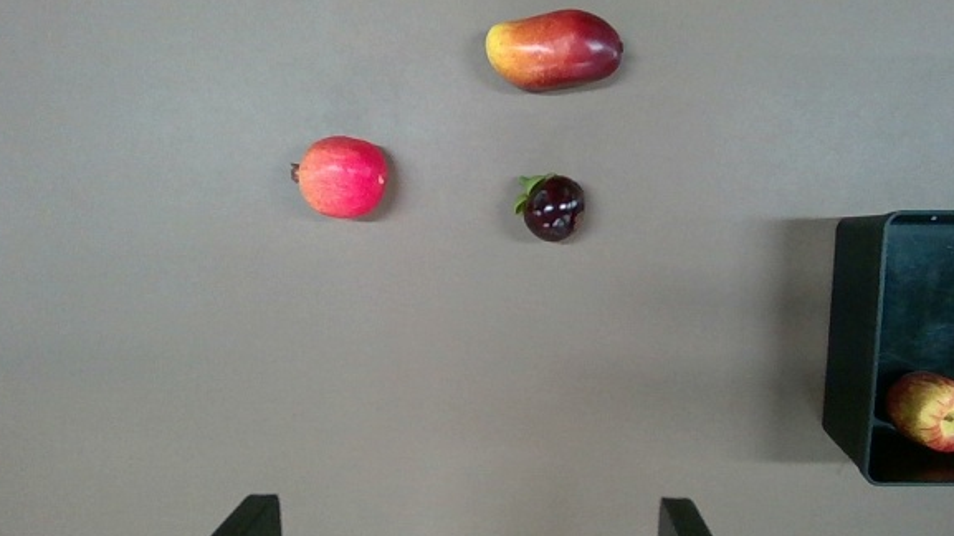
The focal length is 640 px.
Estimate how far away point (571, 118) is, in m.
0.62
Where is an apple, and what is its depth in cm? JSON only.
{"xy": [936, 412], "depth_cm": 58.7}
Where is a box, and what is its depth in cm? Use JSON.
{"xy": [931, 296], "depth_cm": 63.7}
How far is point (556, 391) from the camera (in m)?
0.66
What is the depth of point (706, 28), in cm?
60.6
